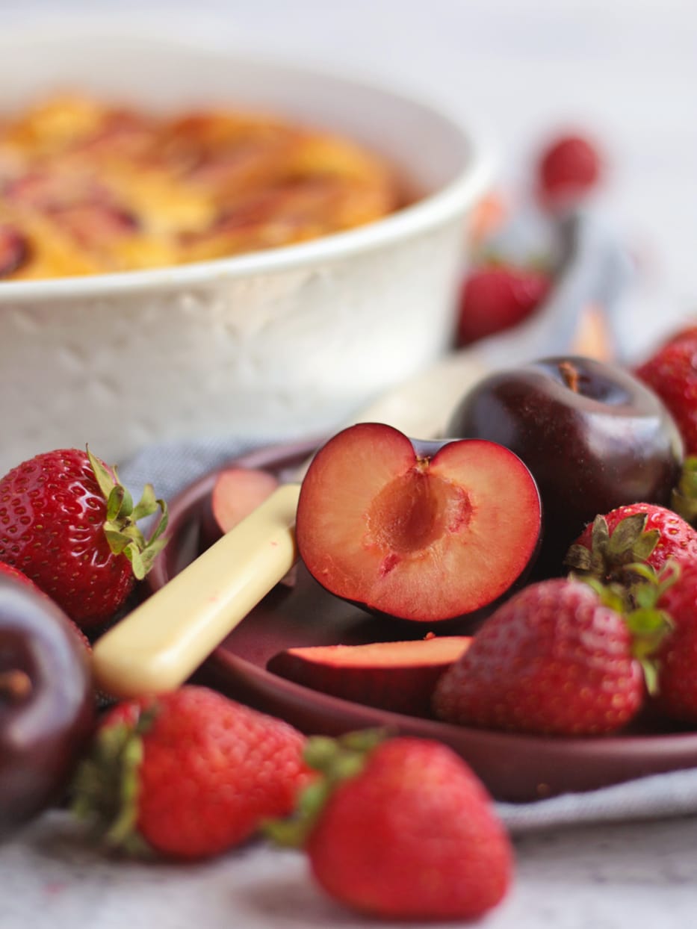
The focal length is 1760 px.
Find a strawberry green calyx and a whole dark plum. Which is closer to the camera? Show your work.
Strawberry green calyx: pixel (113, 785), depth: about 31.9 cm
Whole dark plum: pixel (576, 440), depth: about 38.4 cm
Compare the depths: 31.9 < 38.4
Closer to the camera: strawberry green calyx
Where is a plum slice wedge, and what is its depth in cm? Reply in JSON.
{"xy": [416, 523], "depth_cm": 36.8}
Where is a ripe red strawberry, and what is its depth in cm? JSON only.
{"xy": [402, 830], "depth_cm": 29.8}
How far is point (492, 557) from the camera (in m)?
0.36
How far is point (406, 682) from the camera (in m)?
0.34
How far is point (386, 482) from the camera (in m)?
0.36
